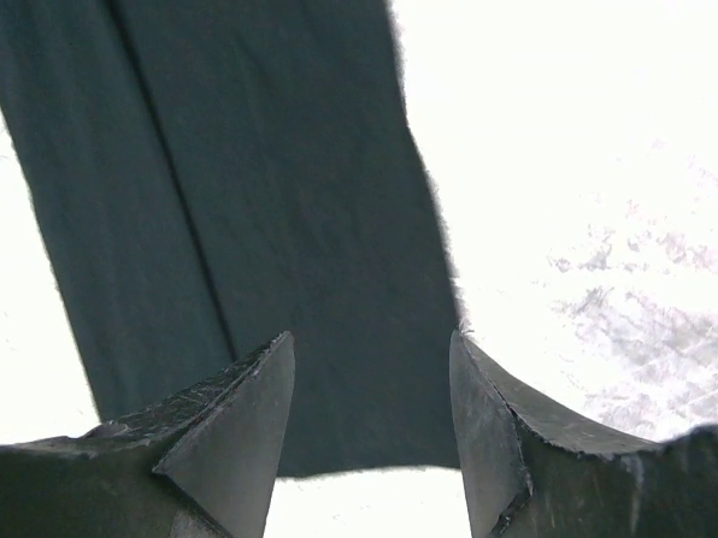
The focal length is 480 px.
the dark cloth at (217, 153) distance along gripper axis	19 cm
end effector lateral offset to the dark cloth	Left by 11 cm
